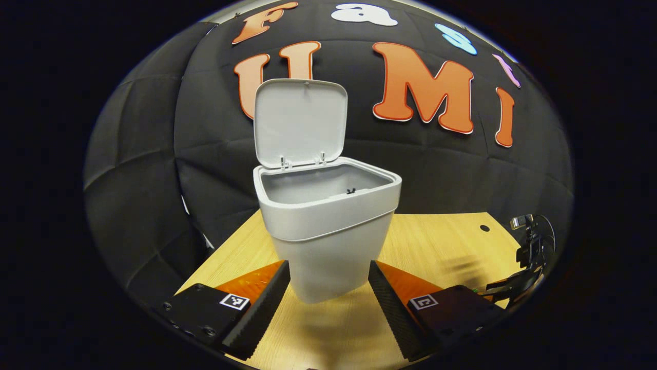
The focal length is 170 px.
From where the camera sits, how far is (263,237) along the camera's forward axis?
528 mm

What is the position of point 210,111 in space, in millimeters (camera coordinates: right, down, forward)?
(-457, -338, 447)

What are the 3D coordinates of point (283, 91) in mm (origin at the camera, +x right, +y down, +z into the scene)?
(-91, -222, 271)

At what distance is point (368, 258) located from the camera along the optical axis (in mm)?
286

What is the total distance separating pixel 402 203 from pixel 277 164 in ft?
1.501

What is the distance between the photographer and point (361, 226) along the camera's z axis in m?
0.226

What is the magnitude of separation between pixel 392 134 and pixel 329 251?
40.6 cm

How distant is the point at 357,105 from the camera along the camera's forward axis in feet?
1.361

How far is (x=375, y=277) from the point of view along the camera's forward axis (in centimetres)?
12.1

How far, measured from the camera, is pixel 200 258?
569 millimetres

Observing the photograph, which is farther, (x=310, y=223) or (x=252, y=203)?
(x=252, y=203)

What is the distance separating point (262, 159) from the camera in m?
0.317

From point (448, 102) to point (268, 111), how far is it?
510 mm

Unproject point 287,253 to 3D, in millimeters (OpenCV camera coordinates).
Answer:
(-56, 102, 204)

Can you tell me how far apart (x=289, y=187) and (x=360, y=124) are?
286 mm

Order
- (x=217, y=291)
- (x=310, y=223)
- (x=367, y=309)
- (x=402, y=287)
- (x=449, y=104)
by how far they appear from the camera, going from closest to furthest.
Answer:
(x=217, y=291), (x=402, y=287), (x=310, y=223), (x=367, y=309), (x=449, y=104)

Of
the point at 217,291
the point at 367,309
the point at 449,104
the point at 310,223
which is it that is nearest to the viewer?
the point at 217,291

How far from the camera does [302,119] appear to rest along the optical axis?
32.4 centimetres

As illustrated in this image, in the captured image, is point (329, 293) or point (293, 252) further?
point (329, 293)

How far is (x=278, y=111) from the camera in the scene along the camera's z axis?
289 mm

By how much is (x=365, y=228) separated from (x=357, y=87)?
0.426 meters

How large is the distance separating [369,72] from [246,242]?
2.398 feet

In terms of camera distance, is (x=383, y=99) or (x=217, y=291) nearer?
(x=217, y=291)
